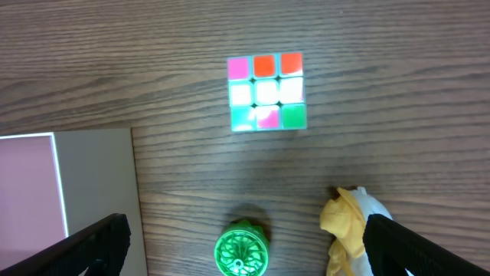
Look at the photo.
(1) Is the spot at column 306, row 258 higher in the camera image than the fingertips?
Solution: No.
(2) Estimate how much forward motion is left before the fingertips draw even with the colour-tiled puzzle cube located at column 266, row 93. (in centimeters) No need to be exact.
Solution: That'd be 10 cm.
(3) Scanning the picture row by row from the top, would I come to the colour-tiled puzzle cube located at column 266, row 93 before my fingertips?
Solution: Yes.
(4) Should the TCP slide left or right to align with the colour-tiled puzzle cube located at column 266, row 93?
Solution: The answer is right.
